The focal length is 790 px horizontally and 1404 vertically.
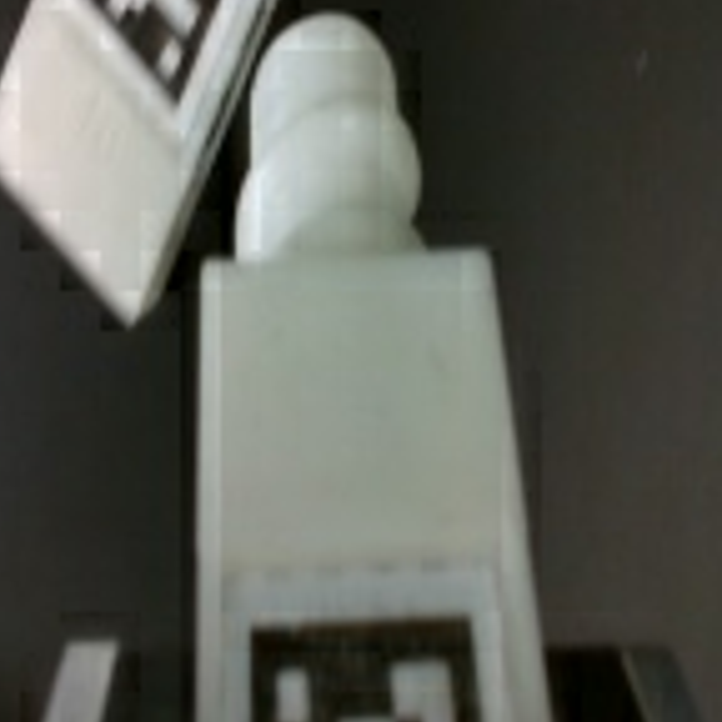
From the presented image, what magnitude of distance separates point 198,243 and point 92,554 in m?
0.04

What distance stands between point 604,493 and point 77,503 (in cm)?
11.0

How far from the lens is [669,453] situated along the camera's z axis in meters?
0.17

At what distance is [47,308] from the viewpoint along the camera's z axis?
0.16 metres

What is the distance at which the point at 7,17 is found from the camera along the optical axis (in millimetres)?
152

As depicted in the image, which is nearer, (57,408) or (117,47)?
(117,47)

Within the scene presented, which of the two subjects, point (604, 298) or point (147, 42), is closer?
point (147, 42)

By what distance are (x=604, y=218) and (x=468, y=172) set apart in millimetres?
29

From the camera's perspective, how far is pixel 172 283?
0.521 feet

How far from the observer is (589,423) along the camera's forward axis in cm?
17.1

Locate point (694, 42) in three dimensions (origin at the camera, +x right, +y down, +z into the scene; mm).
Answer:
(69, -37, 169)

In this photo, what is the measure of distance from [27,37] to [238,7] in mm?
34

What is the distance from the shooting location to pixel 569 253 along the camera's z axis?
16.9 cm

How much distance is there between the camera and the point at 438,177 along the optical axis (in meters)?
0.16

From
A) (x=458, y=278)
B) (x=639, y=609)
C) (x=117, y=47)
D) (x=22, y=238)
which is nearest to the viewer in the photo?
(x=458, y=278)

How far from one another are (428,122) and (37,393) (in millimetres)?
86

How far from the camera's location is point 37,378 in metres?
0.16

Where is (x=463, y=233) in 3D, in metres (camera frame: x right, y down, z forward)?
(0.021, -0.015, 0.166)

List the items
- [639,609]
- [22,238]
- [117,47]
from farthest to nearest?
[639,609], [22,238], [117,47]

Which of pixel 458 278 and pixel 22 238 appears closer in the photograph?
pixel 458 278

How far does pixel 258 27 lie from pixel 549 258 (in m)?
0.07

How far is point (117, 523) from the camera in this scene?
16.1cm

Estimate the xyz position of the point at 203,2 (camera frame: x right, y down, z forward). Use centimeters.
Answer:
(-2.6, -3.3, 12.8)
